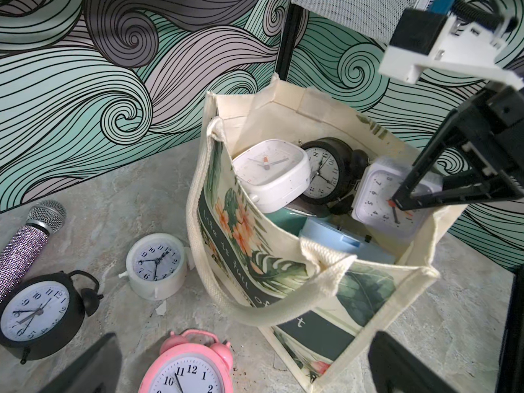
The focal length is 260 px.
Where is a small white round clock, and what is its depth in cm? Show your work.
Pixel: (157, 266)
Endpoints: (128, 252), (184, 280)
Span in the image = √((184 - 128)² + (280 - 252)²) = 63 px
True span ≈ 9.2 cm
Distance = focal length · true span / span in the image = 260 · 9.2 / 63 = 38.0 cm
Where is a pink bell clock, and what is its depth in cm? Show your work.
Pixel: (185, 384)
Endpoints: (146, 373), (230, 373)
Span in the image = 230 - 146 = 84 px
True span ≈ 9.8 cm
Distance = focal length · true span / span in the image = 260 · 9.8 / 84 = 30.3 cm
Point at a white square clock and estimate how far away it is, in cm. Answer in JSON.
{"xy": [270, 173], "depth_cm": 32.1}
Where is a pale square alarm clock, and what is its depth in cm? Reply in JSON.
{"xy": [377, 193], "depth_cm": 27.4}
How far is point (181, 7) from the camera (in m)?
0.501
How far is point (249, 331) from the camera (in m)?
0.371
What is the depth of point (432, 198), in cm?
22.4
